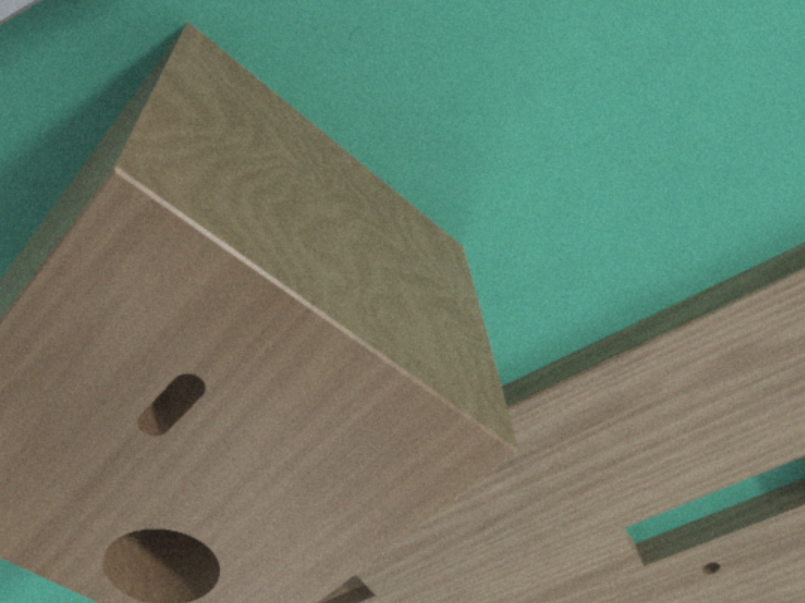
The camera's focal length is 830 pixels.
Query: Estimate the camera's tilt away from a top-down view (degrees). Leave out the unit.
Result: 33
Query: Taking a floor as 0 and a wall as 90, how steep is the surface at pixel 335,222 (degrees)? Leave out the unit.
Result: 90
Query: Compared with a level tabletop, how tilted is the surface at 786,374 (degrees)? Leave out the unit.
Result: 0
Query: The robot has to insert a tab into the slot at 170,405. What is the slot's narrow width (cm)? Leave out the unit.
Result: 0.5
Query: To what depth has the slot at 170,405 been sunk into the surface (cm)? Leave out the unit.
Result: 1.0
